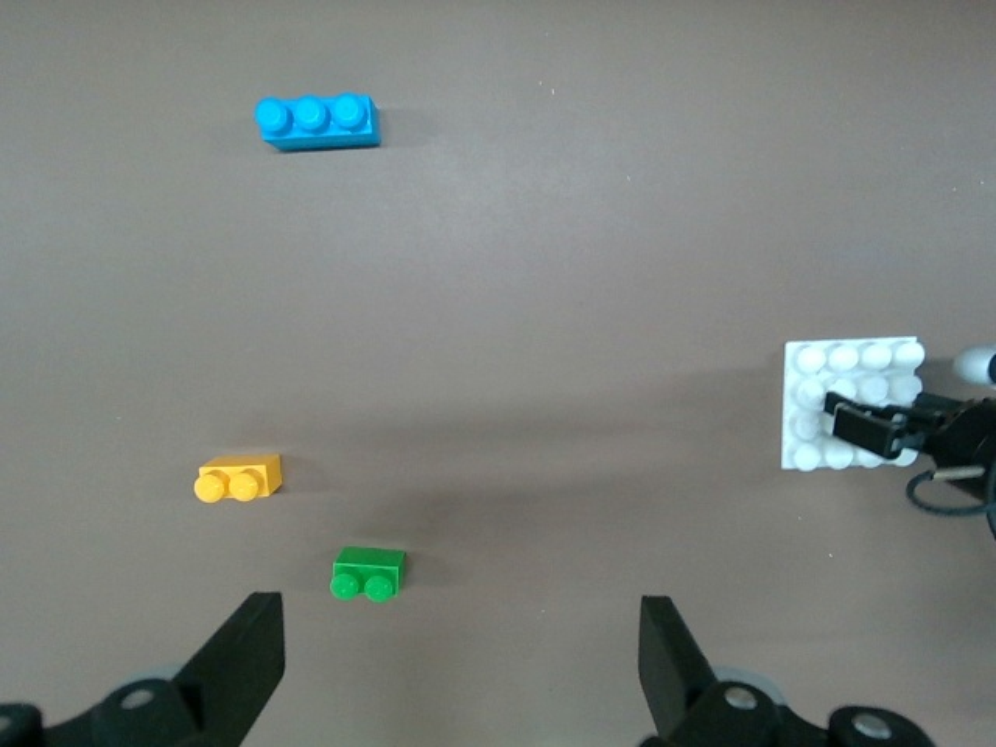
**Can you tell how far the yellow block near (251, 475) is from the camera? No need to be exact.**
55 centimeters

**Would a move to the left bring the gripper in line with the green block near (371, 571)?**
yes

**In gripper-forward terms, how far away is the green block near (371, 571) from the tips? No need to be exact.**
39 centimeters

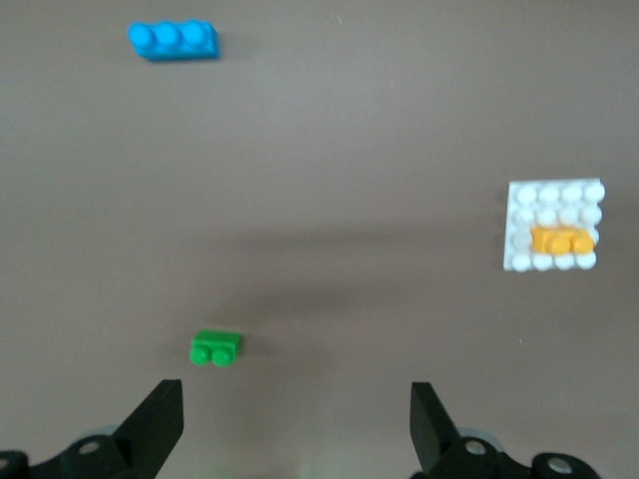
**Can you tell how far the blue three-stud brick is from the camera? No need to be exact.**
46 centimeters

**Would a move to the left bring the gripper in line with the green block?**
yes

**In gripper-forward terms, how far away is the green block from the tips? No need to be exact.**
38 centimeters

